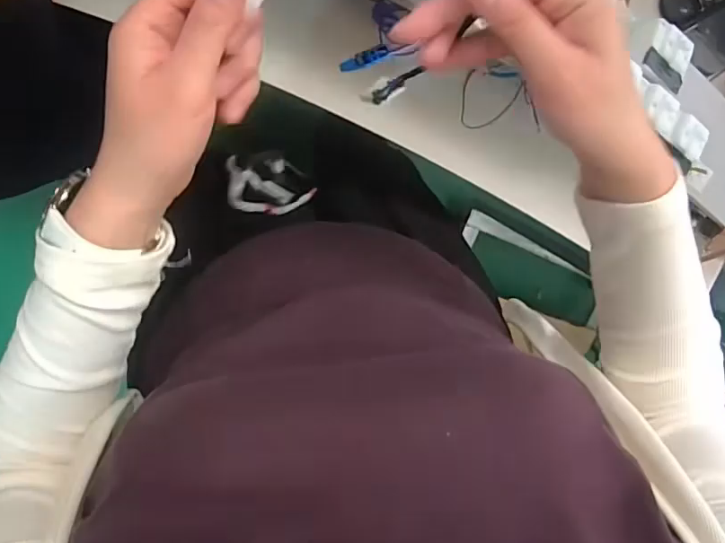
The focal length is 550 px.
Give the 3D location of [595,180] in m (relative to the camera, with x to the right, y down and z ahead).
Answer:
(0.122, -0.047, 0.265)

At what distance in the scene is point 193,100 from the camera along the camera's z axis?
0.21 m

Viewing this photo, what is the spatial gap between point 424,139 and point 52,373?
1.200 ft

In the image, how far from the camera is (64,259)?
0.783 feet

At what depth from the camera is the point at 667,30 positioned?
37.4 cm

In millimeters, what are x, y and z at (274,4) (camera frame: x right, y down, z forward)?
(-68, -226, 422)

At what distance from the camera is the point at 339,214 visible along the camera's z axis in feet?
1.87

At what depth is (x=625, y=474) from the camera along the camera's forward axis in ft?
0.68

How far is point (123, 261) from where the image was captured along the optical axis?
0.25 m

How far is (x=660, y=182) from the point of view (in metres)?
0.24

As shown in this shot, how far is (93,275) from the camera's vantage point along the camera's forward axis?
247 millimetres

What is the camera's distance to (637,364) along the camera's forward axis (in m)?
0.33

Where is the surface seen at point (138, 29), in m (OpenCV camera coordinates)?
(-0.093, -0.105, 0.205)
